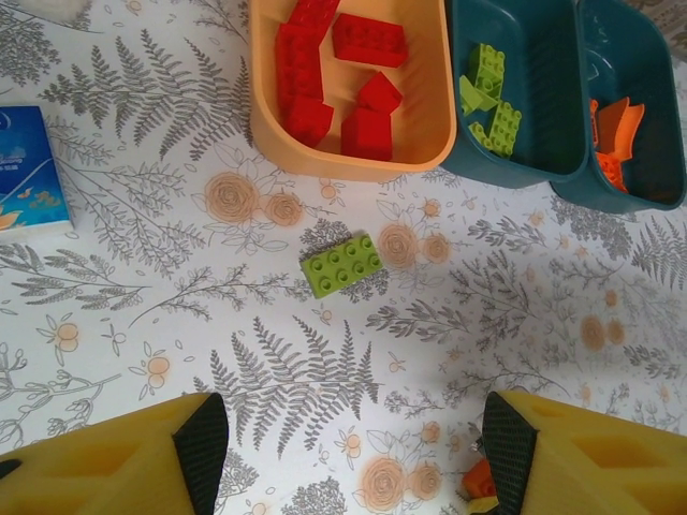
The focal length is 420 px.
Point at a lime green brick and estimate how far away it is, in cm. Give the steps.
Pixel: (341, 264)
Edges: (333, 246), (350, 284)
Size in the image = √((350 - 333)² + (284 - 246)²) = 42 px
True size ≈ 3.3 cm
Depth = focal length × true size / size in the image = 420 × 3.3 / 42 = 33.0 cm
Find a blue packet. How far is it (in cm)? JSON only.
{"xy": [27, 172], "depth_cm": 24.0}
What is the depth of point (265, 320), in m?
0.311
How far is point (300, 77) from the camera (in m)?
0.328
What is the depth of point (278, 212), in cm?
32.9
